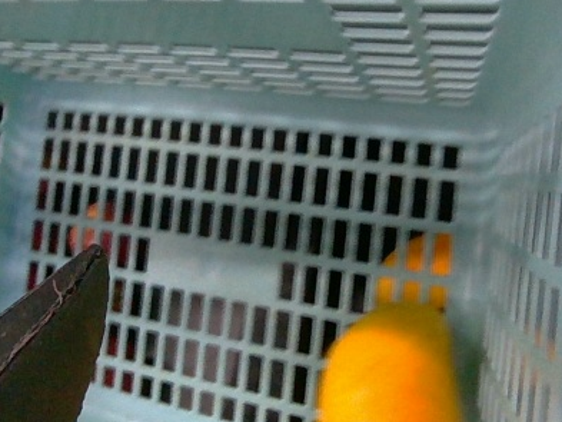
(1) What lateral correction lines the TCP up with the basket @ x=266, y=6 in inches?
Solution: 0.7 in left.
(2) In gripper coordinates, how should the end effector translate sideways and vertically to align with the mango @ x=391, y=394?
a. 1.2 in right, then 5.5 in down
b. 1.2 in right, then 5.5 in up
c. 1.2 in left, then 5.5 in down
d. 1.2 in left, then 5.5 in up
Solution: a
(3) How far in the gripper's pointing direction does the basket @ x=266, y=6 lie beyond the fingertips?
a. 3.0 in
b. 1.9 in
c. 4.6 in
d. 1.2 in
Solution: c
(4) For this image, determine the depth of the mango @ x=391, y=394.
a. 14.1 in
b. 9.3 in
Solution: b
